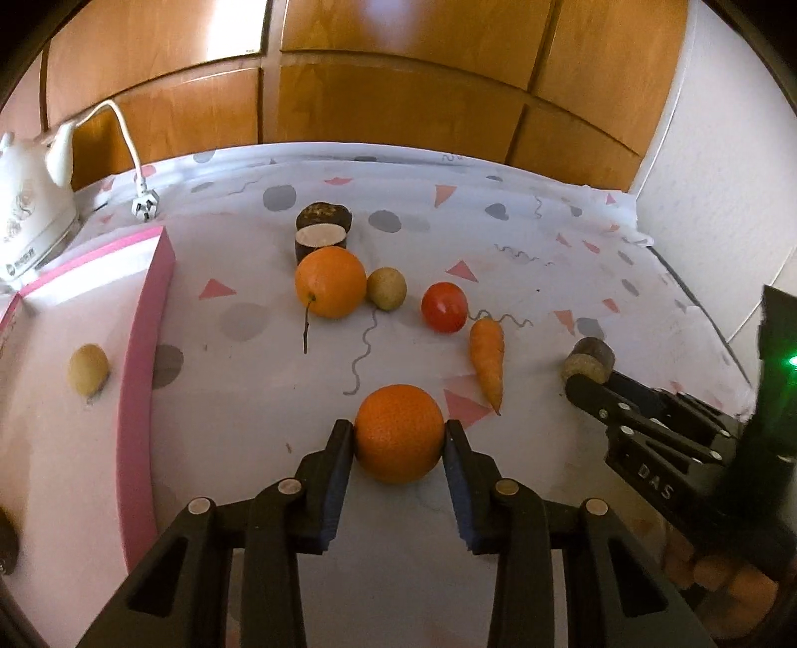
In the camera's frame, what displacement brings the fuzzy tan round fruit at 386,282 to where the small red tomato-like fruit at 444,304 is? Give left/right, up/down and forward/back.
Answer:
3.3 centimetres to the right, 1.4 centimetres down, 0.6 centimetres back
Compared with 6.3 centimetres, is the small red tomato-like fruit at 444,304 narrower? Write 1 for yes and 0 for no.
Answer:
1
